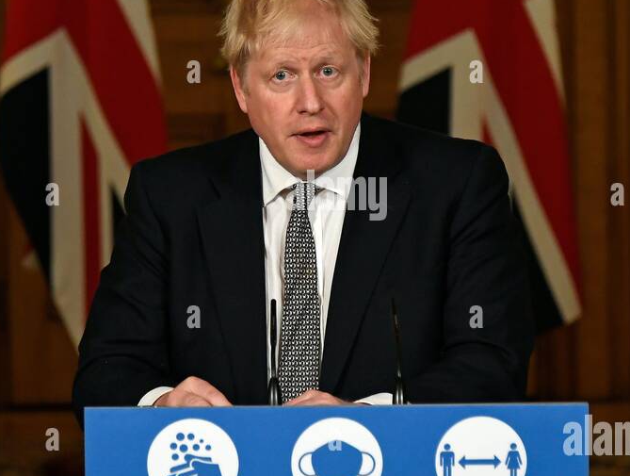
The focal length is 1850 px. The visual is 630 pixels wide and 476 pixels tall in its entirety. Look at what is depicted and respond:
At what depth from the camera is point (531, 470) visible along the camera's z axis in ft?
6.97

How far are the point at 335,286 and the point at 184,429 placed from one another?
23.7 inches

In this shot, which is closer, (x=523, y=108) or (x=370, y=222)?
(x=370, y=222)

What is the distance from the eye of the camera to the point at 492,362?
2.59 metres

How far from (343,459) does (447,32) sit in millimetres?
3570

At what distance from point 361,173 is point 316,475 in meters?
0.73

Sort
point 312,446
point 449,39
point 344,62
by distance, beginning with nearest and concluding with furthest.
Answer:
point 312,446 → point 344,62 → point 449,39

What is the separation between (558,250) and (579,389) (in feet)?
2.27

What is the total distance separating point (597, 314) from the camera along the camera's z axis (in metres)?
6.16

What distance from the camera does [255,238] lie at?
2.74 metres

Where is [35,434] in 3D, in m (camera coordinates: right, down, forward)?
(-0.93, 0.65, 6.15)

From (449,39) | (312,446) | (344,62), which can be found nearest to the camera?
(312,446)

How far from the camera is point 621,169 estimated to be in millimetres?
6102

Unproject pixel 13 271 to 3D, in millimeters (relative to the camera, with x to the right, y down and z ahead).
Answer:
(-993, 112, 6109)

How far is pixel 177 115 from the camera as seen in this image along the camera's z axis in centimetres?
604

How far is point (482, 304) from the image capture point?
2.67 meters

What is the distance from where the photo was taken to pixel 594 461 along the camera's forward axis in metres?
5.99

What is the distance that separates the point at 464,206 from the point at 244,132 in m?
0.38

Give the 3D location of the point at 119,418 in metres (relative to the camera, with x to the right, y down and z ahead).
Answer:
(-0.23, 0.21, 2.15)

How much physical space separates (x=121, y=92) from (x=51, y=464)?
120 centimetres

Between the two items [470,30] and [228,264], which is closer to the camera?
[228,264]

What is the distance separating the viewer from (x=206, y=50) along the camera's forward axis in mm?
6005

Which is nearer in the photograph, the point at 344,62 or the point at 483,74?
the point at 344,62
